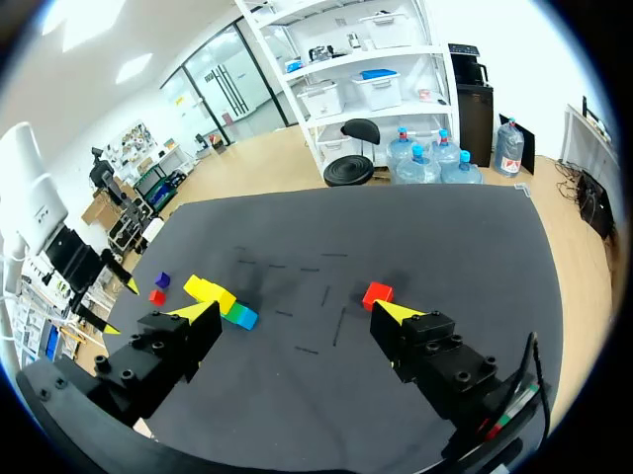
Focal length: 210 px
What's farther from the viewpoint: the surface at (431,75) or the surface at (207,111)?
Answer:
the surface at (207,111)
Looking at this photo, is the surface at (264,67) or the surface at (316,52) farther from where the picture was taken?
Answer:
the surface at (264,67)
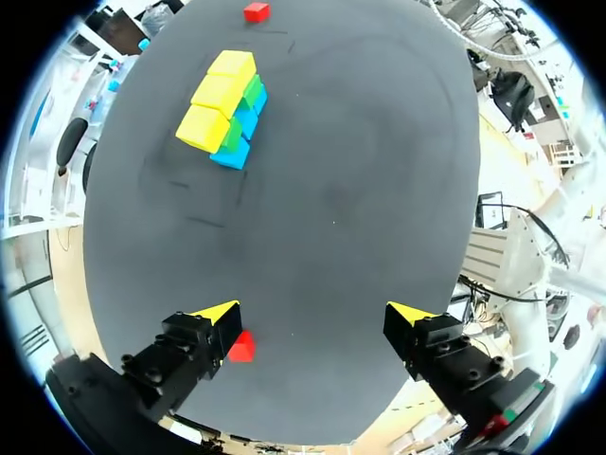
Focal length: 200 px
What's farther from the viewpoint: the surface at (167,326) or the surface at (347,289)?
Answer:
the surface at (347,289)
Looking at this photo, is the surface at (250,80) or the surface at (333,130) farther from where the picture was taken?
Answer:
the surface at (333,130)
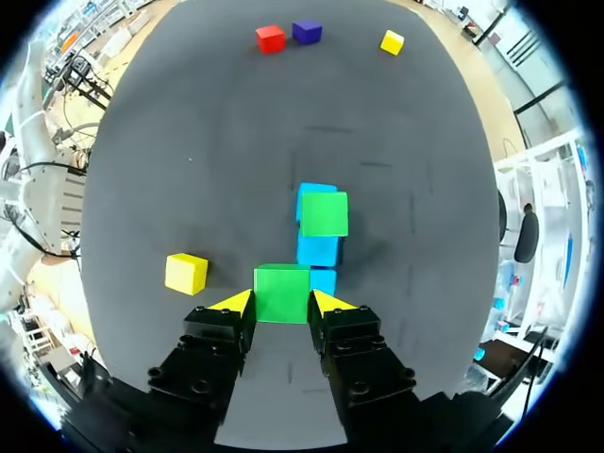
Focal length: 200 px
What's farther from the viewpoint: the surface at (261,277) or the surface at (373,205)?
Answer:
the surface at (373,205)
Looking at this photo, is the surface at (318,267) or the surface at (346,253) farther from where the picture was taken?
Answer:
the surface at (346,253)
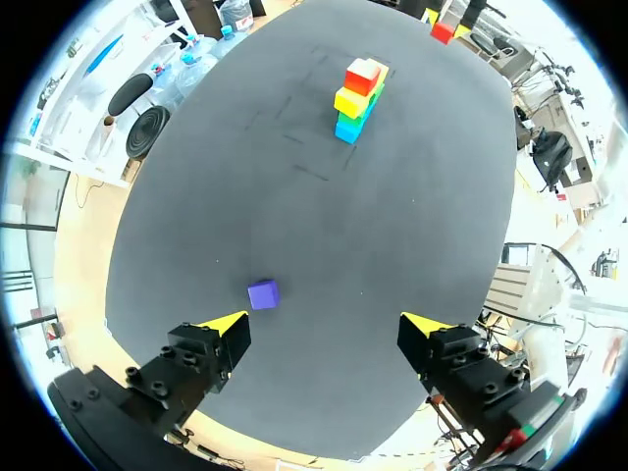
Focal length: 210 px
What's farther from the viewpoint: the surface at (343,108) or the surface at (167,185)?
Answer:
the surface at (167,185)
